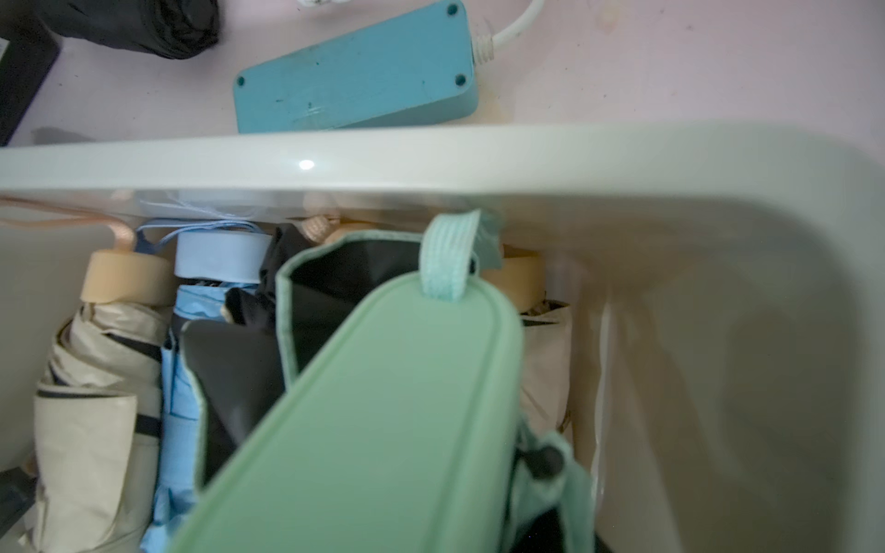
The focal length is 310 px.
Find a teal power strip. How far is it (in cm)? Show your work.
Position in the image: (354, 71)
Edge pixels: (238, 74), (492, 59)
Size in pixels = sqrt((492 - 238)**2 + (74 - 59)**2) = 254 px
Actual size ~ 16.7 cm
Depth = focal length * actual size / size in pixels = 310 * 16.7 / 254 = 20.4 cm
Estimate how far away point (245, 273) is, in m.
0.152
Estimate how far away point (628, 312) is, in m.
0.137
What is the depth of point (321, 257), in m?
0.085
